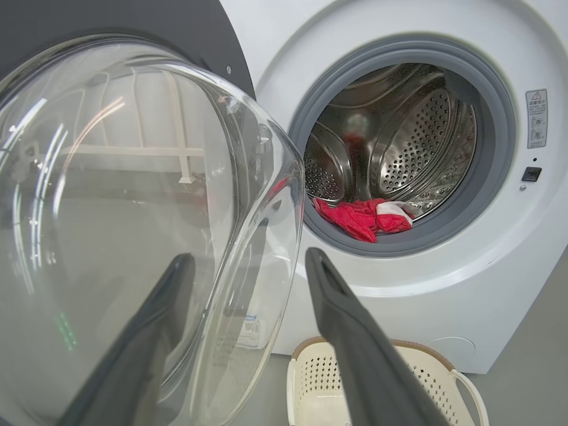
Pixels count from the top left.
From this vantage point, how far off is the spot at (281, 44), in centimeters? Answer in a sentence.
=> Seen from the camera, the spot at (281, 44) lies at a depth of 36 cm.
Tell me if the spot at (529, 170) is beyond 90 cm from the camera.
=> No
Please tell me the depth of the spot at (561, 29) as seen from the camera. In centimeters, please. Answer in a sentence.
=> The spot at (561, 29) has a depth from the camera of 34 cm.
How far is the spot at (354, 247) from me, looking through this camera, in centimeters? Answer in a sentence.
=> The camera sees the spot at (354, 247) at a depth of 52 cm.
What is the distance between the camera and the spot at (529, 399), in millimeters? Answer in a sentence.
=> In camera coordinates, the spot at (529, 399) has a depth of 608 mm.
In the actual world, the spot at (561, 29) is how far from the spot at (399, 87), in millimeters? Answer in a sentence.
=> The Euclidean distance from the spot at (561, 29) to the spot at (399, 87) measures 359 mm.
